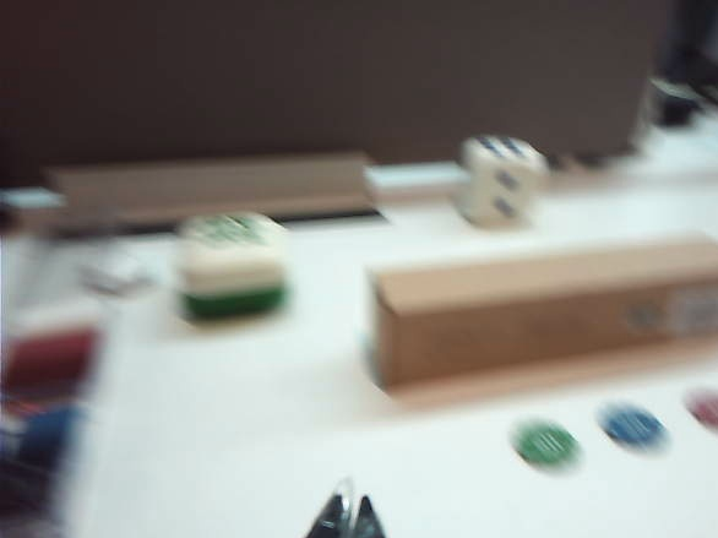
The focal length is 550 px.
How far must the end effector move forward until its tips are level with the box at (x=447, y=319)? Answer: around 248 millimeters
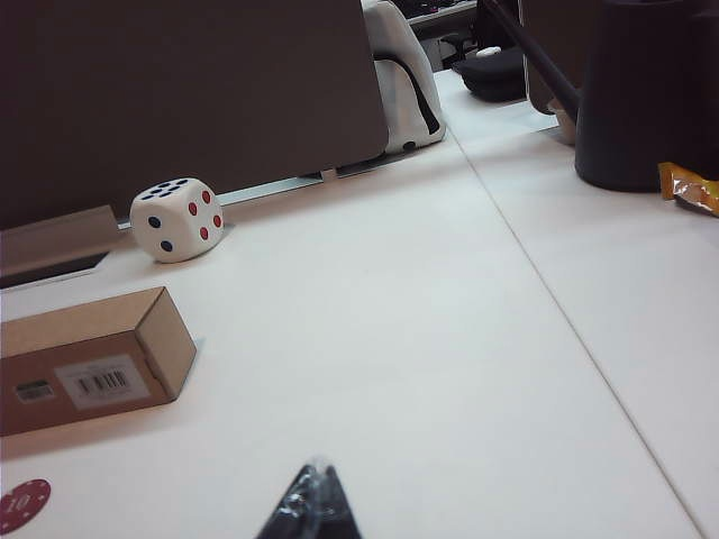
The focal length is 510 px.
How far must the end effector move forward until its tips are level with the box at (x=108, y=356)? Answer: around 215 millimeters
